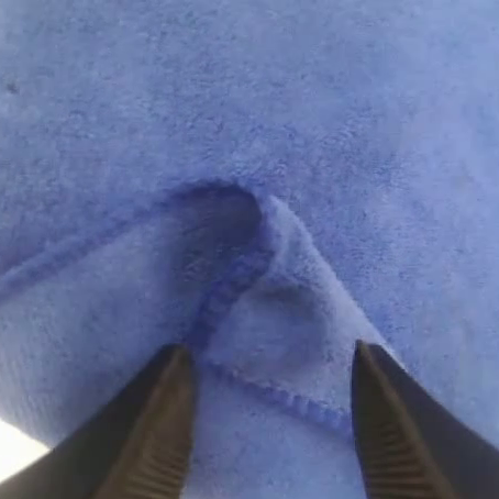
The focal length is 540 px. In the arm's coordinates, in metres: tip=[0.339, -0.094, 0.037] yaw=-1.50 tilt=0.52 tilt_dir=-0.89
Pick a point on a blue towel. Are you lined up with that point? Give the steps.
Blue towel: at (435, 137)
Where the gripper would land: (243, 364)
Error right in the picture: about 0.058 m
Error up in the picture: about 0.057 m
Picture right, in the arm's axes = (cos(yaw), sin(yaw)) = (cos(-1.50), sin(-1.50)) = (0.071, -0.997)
Picture up, in the arm's axes = (-sin(yaw), cos(yaw)) = (0.997, 0.071)
Move = error right * picture right + error up * picture up = 0.058 * (0.071, -0.997) + 0.057 * (0.997, 0.071) = (0.061, -0.054) m
New position = tip + move = (0.339, -0.094) + (0.061, -0.054) = (0.400, -0.148) m
Length of the move = sqrt(0.061^2 + (-0.054)^2) = 0.081 m
Lined up (within 0.02 m)? 0.081 >= 0.02, so no
